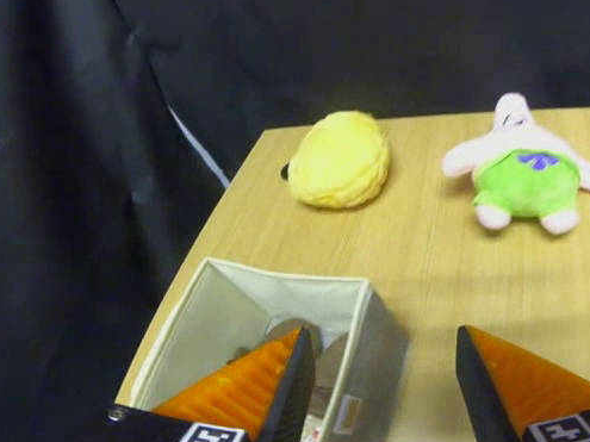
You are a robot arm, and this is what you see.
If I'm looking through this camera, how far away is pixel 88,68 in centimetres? 81.7
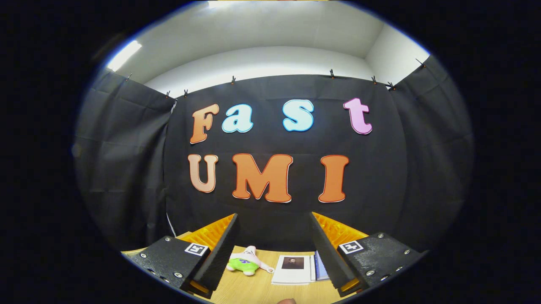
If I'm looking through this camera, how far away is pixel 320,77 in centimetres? 89.9
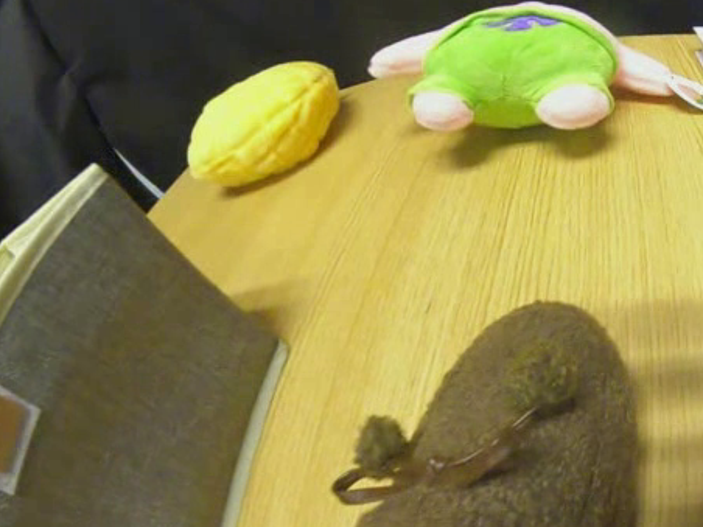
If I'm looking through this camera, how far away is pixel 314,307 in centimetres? 34.0
